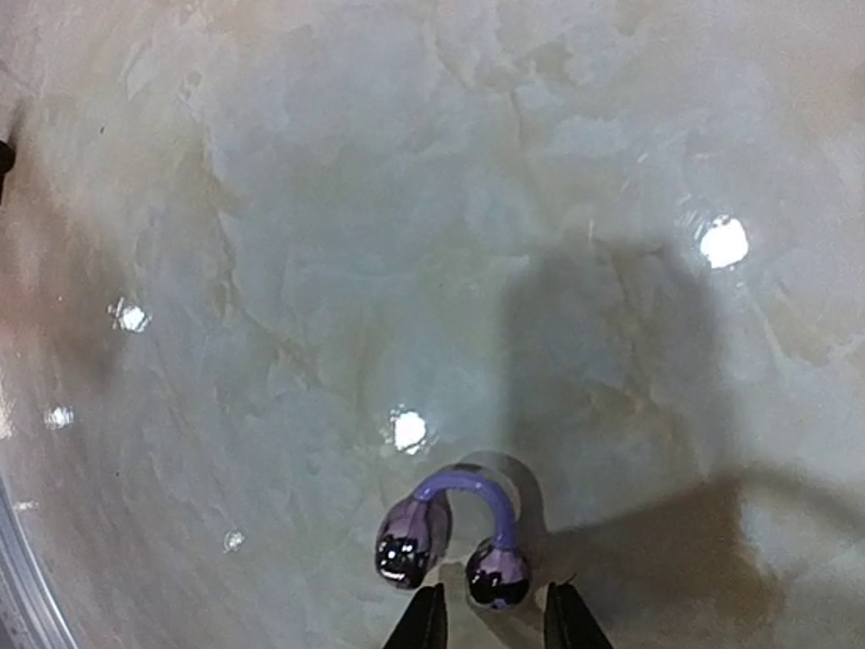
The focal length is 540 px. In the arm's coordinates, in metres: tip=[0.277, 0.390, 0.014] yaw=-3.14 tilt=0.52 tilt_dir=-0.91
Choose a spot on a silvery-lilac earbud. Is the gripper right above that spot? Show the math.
Silvery-lilac earbud: at (414, 535)
Spot straight below the gripper: (494, 608)
Gap right in the image ≈ -0.012 m
Gap up in the image ≈ 0.017 m
Image right, in the arm's axes = (cos(yaw), sin(yaw)) = (cos(-3.14), sin(-3.14)) = (-1.000, -0.002)
Image up, in the arm's axes = (-sin(yaw), cos(yaw)) = (0.002, -1.000)
Move = gap right × image right + gap up × image up = -0.012 × (-1.000, -0.002) + 0.017 × (0.002, -1.000) = (0.012, -0.017) m
Goal = tip + move = (0.277, 0.390) + (0.012, -0.017) = (0.289, 0.373) m
Distance to move = √(0.012² + (-0.017)²) = 0.021 m
Lined up (within 0.02 m)? 0.021 ≥ 0.02, so no
